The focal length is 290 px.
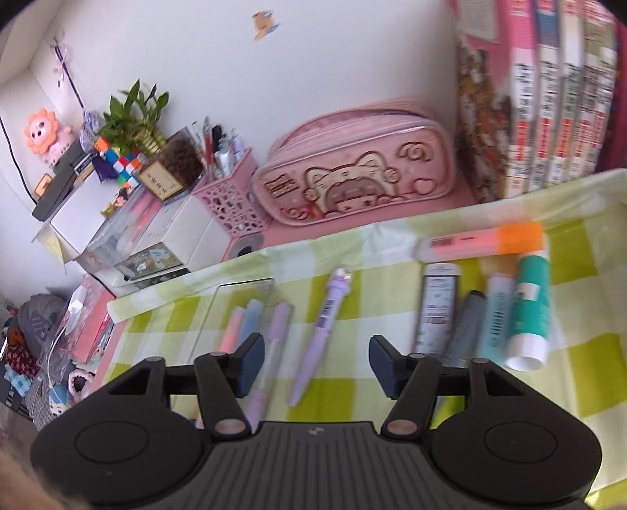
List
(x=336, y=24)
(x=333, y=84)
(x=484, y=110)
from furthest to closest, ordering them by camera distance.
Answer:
(x=333, y=84) → (x=336, y=24) → (x=484, y=110)

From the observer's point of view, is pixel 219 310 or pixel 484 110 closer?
pixel 484 110

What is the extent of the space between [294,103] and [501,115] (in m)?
0.247

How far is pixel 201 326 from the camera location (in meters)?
0.337

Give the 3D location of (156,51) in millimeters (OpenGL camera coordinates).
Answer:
(-209, 291, -258)

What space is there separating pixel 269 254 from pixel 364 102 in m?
0.215

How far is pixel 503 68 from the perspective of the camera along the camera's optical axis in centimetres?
12.9

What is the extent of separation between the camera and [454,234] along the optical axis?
0.233m

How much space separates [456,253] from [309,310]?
146mm

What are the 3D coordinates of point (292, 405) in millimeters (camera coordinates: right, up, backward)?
(-19, -108, -222)

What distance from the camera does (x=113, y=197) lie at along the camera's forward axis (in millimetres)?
364

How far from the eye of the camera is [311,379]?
0.233 m

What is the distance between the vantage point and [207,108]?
0.332 m

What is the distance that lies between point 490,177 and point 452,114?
0.135 m

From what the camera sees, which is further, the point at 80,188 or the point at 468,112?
the point at 80,188

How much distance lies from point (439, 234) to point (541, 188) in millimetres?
105

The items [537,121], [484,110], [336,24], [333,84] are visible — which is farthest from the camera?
[333,84]

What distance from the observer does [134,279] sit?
39.8 centimetres

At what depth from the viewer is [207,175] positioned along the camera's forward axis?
1.156ft

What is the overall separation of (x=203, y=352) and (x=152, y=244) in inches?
5.80

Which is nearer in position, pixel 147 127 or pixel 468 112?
pixel 468 112

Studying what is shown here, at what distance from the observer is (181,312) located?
0.374 m

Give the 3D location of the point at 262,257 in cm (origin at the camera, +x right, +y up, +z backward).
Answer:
(-6.0, 1.7, -32.6)
